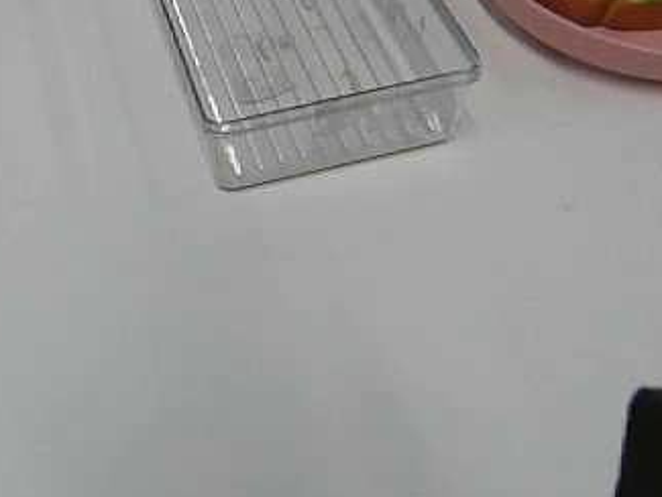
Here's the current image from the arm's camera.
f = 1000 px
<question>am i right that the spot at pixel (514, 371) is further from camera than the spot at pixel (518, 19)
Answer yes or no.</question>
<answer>No.</answer>
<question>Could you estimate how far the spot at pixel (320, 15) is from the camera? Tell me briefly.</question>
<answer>Its depth is about 22in.</answer>
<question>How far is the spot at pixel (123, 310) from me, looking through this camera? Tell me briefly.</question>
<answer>I'd say 17in.</answer>
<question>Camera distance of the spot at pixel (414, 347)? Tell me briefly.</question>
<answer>I'd estimate 17in.</answer>
